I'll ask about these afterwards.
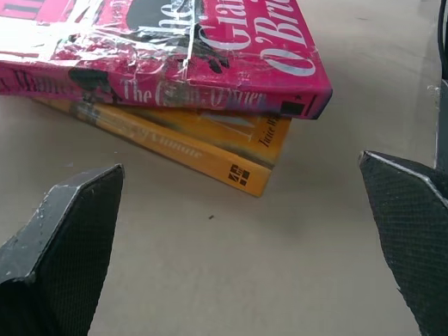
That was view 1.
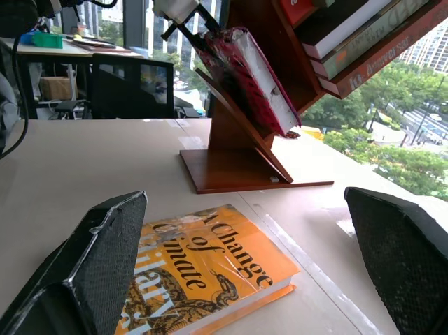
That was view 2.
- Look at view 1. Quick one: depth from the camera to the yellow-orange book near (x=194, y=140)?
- 200 millimeters.
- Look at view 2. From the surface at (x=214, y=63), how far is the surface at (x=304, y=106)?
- 157 millimeters.
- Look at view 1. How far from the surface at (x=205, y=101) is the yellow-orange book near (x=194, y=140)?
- 24 millimeters.
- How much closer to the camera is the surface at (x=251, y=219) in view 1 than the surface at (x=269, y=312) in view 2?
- 79 millimeters.
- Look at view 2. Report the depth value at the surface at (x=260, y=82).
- 352 millimeters.
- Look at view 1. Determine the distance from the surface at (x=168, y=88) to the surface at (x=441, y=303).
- 157 millimeters.
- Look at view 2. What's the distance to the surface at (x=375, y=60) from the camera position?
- 380 millimeters.
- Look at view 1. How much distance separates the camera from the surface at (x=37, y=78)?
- 180 millimeters.
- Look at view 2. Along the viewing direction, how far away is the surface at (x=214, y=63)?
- 432 millimeters.
